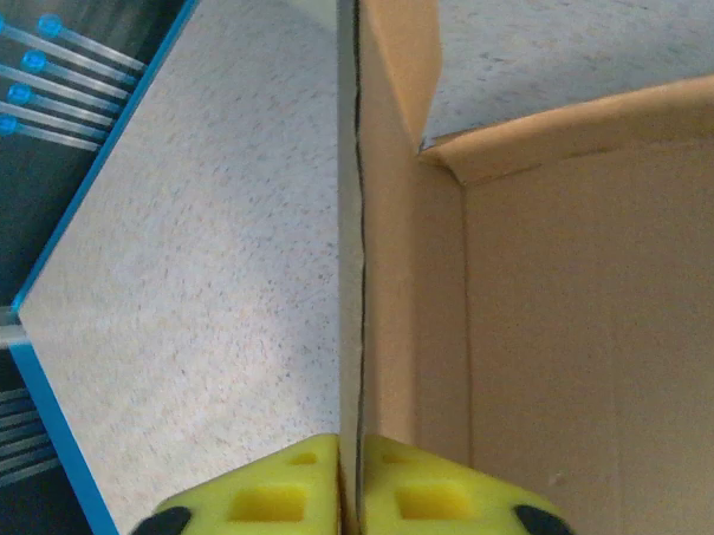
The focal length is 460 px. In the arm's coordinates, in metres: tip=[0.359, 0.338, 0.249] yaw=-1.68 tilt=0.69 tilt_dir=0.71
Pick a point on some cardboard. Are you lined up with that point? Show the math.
Cardboard: at (539, 318)
Going straight down, the gripper lands at: (536, 340)
Error right in the image ≈ 0.003 m
Error up in the image ≈ 0.013 m
Image right, in the arm's axes = (cos(yaw), sin(yaw)) = (cos(-1.68), sin(-1.68)) = (-0.109, -0.994)
Image up, in the arm's axes = (-sin(yaw), cos(yaw)) = (0.994, -0.109)
Move = error right · image right + error up · image up = 0.003 · (-0.109, -0.994) + 0.013 · (0.994, -0.109) = (0.013, -0.004) m
Goal = tip + move = (0.359, 0.338) + (0.013, -0.004) = (0.372, 0.334) m
Length of the move = √(0.013² + (-0.004)²) = 0.014 m
Lined up (within 0.02 m)? 0.014 < 0.02, so yes
